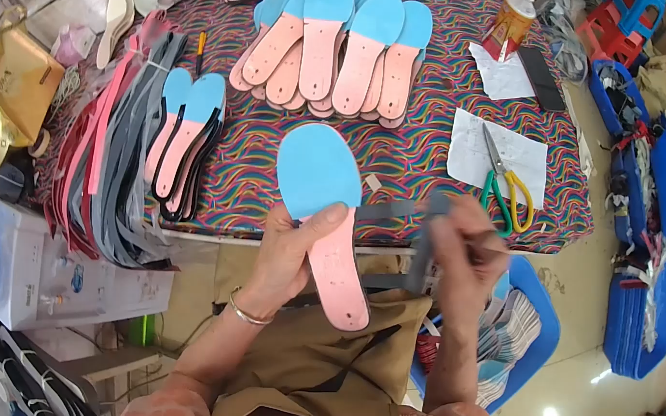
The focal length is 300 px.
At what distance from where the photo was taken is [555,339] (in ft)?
2.93

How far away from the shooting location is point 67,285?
0.52 m

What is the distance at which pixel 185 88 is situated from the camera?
0.44 m

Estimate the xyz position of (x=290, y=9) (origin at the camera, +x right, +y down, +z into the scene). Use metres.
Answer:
(-0.061, -0.323, 0.403)

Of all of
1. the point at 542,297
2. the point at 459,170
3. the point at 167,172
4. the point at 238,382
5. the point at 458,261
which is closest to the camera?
the point at 458,261

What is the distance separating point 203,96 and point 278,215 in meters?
0.27

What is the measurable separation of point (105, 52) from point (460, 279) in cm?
83.0

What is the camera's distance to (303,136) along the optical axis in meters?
0.25

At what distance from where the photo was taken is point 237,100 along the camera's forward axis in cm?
47.8

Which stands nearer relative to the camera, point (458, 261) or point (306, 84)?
point (458, 261)

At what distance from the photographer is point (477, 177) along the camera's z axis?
0.45 metres

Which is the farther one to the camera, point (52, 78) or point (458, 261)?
point (52, 78)

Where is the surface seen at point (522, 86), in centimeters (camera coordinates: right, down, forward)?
(39.7, -23.2, 47.8)

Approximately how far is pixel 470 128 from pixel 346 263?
340 millimetres

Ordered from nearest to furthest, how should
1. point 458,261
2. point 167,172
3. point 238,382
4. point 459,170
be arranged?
point 458,261
point 238,382
point 167,172
point 459,170

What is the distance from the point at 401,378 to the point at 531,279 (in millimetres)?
797

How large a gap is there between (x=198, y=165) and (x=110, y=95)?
0.28 m

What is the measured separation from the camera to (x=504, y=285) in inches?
39.99

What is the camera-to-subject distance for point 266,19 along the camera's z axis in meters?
0.43

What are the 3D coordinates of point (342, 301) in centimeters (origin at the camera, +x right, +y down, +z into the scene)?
(1.2, 9.9, 30.5)

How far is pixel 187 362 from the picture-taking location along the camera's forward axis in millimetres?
314

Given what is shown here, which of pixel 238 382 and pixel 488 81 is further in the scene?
pixel 488 81

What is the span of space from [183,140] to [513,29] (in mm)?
618
